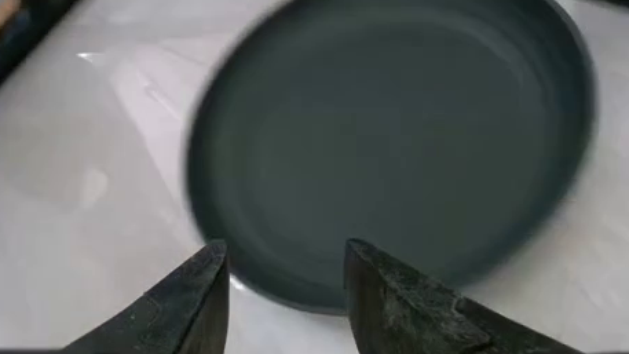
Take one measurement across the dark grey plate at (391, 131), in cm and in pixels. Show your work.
Physical size ≈ 19.8 cm
Edge pixels: (189, 177), (593, 85)
Apparent size = √((593 − 189)² + (177 − 85)²) = 414 px
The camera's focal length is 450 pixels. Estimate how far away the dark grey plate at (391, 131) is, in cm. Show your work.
Distance from the camera = focal length × physical size / apparent size = 450 × 19.8 / 414 = 21.5 cm
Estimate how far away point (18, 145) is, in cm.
39.5
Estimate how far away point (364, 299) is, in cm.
9.1
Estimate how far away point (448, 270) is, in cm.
19.1
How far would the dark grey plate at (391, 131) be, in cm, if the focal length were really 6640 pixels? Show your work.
Distance from the camera = focal length × physical size / apparent size = 6640 × 19.8 / 414 = 317.6 cm
